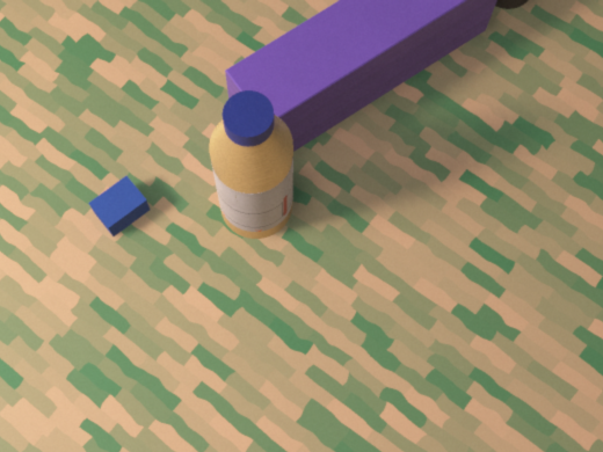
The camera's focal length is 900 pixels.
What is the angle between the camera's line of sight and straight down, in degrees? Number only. 20
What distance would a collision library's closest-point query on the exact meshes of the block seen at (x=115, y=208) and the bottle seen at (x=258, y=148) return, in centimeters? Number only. 5.2
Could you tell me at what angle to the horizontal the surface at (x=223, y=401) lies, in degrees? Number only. 0
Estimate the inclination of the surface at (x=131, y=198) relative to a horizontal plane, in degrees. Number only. 0
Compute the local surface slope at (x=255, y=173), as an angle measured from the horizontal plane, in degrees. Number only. 65
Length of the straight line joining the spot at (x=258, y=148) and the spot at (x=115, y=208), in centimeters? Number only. 14.9
